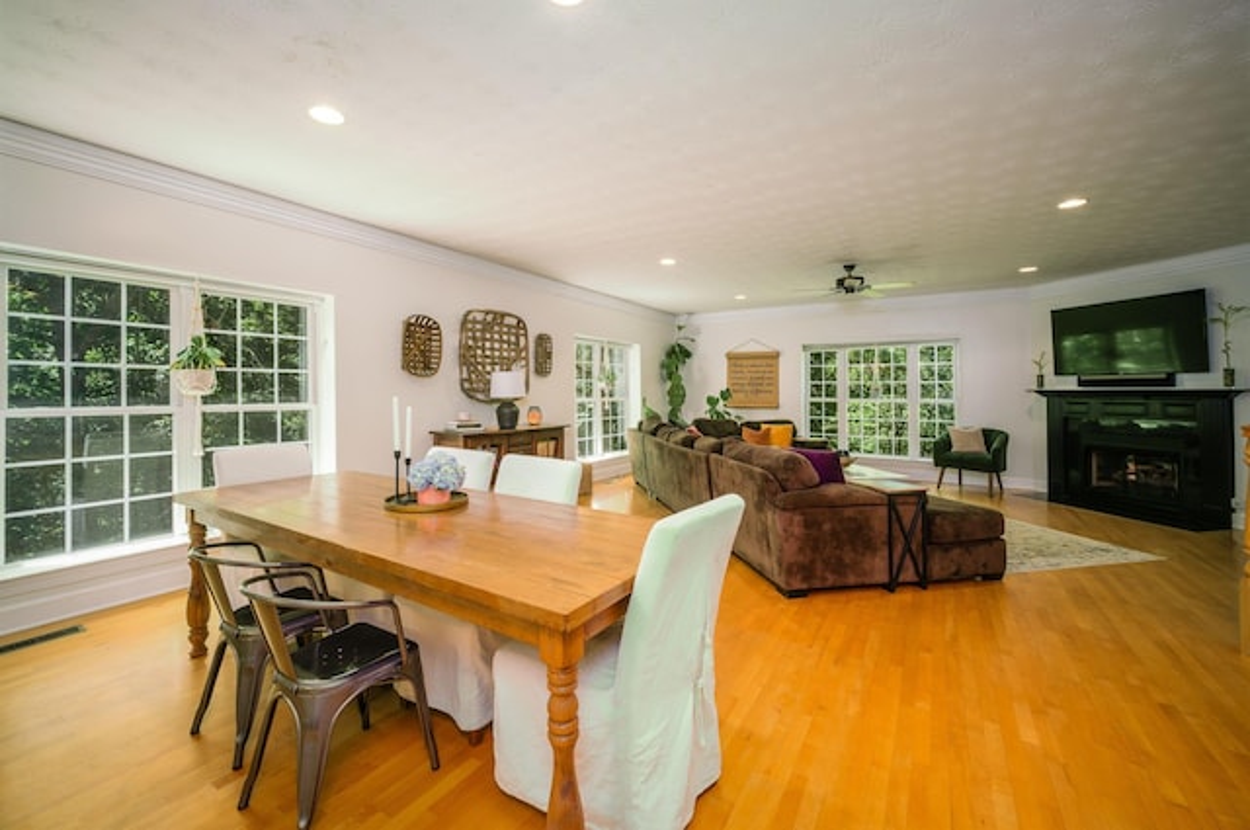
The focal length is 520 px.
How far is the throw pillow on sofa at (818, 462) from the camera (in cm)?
339.4
